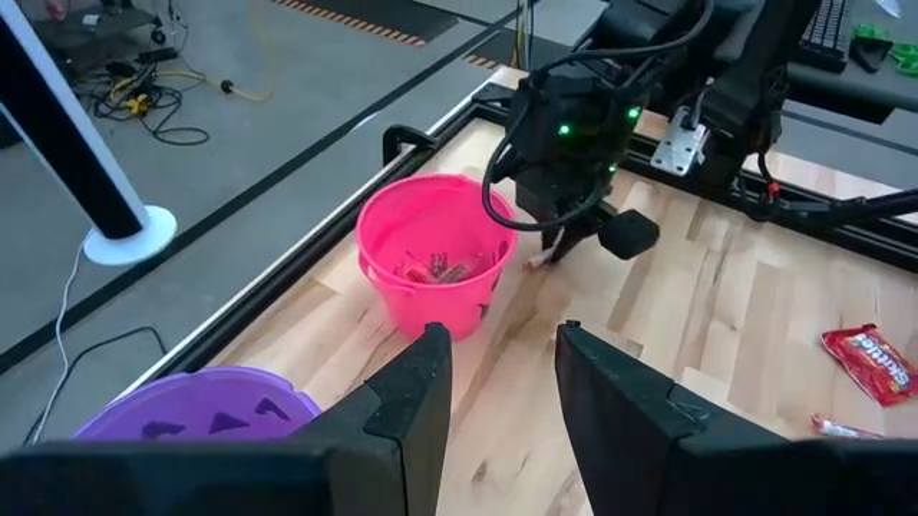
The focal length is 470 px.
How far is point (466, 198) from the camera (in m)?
0.475
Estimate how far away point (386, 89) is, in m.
2.474
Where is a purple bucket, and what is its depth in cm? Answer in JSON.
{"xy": [221, 403], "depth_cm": 32.0}
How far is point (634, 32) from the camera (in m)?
0.377
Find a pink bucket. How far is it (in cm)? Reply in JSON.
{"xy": [425, 220], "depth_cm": 49.7}
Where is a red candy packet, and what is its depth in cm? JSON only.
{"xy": [878, 367], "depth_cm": 46.3}
